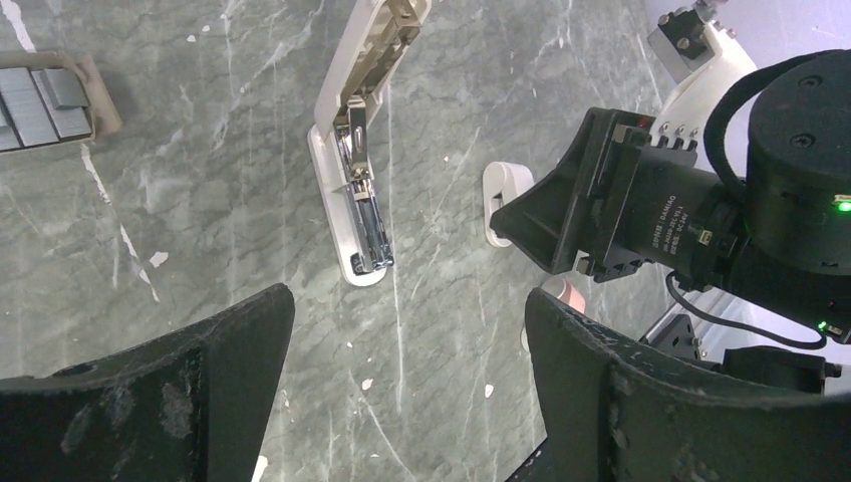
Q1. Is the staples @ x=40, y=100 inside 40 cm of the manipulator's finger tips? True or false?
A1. true

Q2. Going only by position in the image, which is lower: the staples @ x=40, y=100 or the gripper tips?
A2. the gripper tips

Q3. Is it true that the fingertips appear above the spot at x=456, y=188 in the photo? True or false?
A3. false

